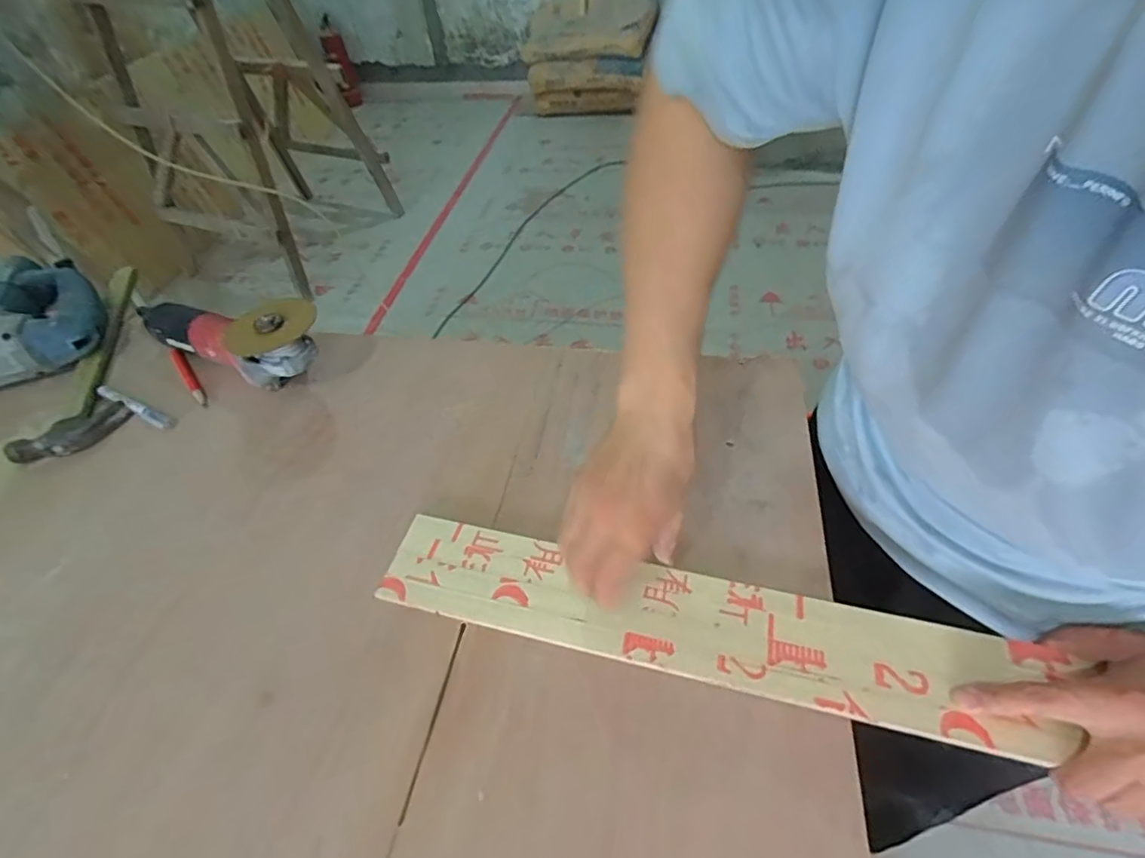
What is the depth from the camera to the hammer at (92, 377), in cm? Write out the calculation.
Edge pixels: (135, 269), (11, 462)
Physical size parallel to the image plane: about 28.4 cm
Apparent size = sqrt((135 - 11)^2 + (462 - 269)^2) = 229 px
Focal length: about 550 px
Depth = focal length * physical size / apparent size = 550 * 28.4 / 229 = 68.2 cm
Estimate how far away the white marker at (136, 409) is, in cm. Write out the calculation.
Edge pixels: (97, 388), (173, 427)
Physical size parallel to the image plane: about 9.7 cm
Apparent size = sqrt((173 - 97)^2 + (427 - 388)^2) = 85 px
Depth = focal length * physical size / apparent size = 550 * 9.7 / 85 = 62.8 cm
